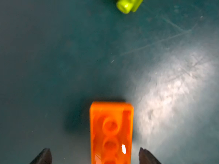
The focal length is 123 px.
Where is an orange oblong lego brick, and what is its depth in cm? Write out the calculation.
Pixel: (111, 143)
Edges: (90, 143), (131, 145)
Apparent span = √((131 - 90)² + (145 - 143)²) = 41 px
True span ≈ 3.1 cm
Distance = focal length · true span / apparent span = 123 · 3.1 / 41 = 9.3 cm
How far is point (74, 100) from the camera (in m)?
0.10
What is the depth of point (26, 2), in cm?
9.3
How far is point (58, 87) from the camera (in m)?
0.10
